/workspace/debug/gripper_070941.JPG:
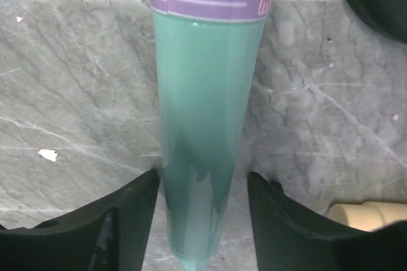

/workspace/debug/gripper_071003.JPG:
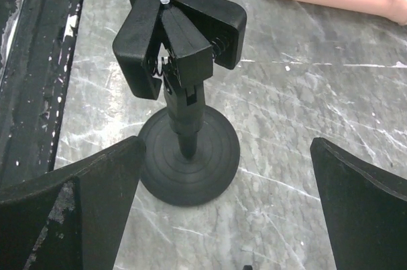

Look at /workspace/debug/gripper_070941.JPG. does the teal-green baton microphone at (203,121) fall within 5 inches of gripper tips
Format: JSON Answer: {"answer": true}
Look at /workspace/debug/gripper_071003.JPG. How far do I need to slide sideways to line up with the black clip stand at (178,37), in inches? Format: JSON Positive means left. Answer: {"left_in": 0.6}
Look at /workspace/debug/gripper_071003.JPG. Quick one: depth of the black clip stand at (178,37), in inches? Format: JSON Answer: {"answer_in": 4.2}
